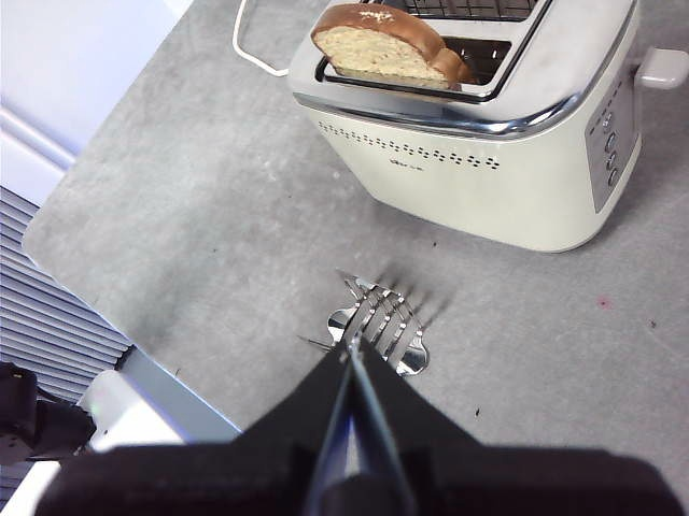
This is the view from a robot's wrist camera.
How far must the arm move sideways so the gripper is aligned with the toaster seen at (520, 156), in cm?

About 10.3 centimeters right.

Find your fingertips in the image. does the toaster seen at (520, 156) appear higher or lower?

The toaster seen at (520, 156) is higher in the image.

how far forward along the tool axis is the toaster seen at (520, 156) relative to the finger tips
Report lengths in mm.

I'd say 198 millimeters.

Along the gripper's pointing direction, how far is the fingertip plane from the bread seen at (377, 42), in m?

Estimated 0.241 meters.

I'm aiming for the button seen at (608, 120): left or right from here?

The answer is right.

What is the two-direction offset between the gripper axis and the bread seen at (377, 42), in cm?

Aligning the claw with the bread seen at (377, 42) in the end effector's frame takes 1.5 centimeters right and 8.7 centimeters up.

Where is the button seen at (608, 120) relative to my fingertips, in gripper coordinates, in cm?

Move the gripper 16.4 centimeters right, 4.0 centimeters up and 22.0 centimeters forward.

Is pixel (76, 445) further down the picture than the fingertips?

Yes.

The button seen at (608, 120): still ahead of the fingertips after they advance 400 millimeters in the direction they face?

no

